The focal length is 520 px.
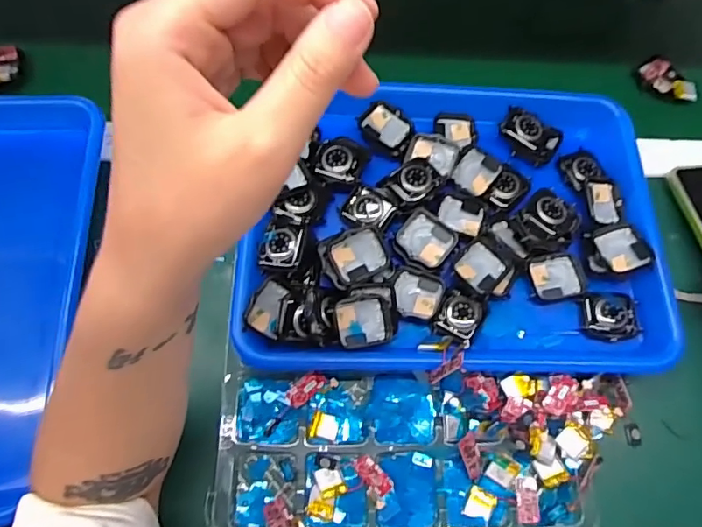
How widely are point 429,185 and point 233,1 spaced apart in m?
0.286

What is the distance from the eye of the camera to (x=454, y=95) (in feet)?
1.486

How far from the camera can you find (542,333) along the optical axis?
0.399 metres

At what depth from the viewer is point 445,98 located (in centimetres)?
45.3

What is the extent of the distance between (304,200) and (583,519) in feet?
0.998

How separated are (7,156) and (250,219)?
28.49 inches

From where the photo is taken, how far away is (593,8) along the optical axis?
91.7cm

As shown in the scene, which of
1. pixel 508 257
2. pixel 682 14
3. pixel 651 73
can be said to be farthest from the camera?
pixel 682 14

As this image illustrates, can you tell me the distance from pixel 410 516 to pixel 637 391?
0.692ft

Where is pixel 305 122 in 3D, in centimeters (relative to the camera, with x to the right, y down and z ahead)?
(-1.4, -4.3, 15.9)

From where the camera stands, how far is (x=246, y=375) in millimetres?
395

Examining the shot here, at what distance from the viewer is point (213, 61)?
16.1cm

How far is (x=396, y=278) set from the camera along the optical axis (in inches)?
15.96

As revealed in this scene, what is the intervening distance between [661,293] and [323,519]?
299 mm

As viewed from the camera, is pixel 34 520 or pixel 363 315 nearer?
pixel 34 520

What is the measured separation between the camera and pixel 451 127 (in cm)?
45.9

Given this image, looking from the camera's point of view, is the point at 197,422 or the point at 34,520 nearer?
the point at 34,520

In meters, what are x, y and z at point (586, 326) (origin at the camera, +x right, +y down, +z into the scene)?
(0.180, 0.048, 0.399)

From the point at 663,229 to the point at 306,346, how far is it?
32.8 centimetres

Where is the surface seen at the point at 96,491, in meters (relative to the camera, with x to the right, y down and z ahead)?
(-0.136, 0.122, 0.281)

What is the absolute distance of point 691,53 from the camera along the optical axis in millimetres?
897

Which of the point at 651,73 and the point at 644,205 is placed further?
the point at 651,73

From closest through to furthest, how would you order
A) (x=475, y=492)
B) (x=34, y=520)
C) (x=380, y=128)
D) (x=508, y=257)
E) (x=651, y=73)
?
(x=34, y=520), (x=475, y=492), (x=508, y=257), (x=380, y=128), (x=651, y=73)
